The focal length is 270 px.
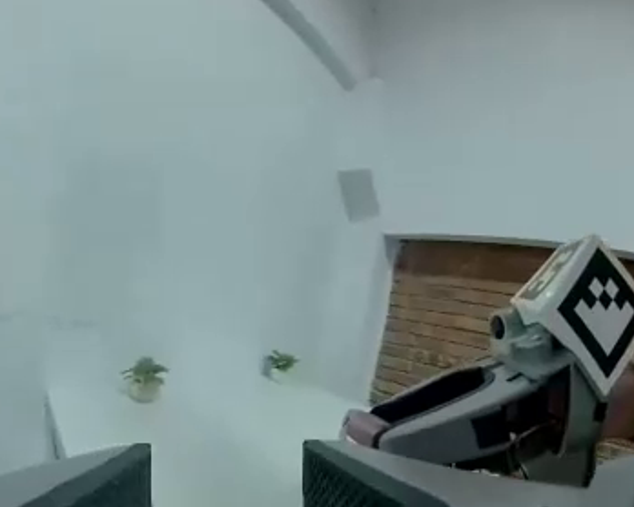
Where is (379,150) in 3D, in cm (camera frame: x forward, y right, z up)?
(135.1, 30.4, 48.0)

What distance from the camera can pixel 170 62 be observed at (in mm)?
577

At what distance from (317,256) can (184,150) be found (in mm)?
649

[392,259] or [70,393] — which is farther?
[392,259]

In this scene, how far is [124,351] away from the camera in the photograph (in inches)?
18.06

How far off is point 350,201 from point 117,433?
121.8 centimetres

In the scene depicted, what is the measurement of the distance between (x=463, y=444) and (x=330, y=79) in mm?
1437

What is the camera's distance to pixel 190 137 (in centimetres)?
62.9

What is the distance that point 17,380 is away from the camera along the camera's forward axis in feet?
0.850

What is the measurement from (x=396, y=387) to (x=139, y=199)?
126.5cm

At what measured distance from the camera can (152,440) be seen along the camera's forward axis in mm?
295

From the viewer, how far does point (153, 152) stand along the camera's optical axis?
54.4 cm

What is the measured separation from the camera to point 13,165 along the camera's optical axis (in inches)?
11.53

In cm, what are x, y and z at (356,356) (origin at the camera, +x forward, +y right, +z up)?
(113.1, 17.8, -41.9)

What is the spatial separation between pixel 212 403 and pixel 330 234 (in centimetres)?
84.8

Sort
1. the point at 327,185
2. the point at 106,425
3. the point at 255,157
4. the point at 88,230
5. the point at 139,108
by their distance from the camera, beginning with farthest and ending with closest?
the point at 327,185, the point at 255,157, the point at 139,108, the point at 88,230, the point at 106,425

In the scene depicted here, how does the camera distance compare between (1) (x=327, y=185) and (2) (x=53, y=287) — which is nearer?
(2) (x=53, y=287)

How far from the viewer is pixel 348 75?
50.45 inches

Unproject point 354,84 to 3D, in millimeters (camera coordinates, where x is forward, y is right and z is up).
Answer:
(1349, 217, 819)

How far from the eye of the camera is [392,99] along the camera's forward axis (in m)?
1.414

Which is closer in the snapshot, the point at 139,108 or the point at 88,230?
the point at 88,230

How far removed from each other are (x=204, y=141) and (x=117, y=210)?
1.000 ft

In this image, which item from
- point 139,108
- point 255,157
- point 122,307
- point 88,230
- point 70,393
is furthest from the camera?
point 255,157
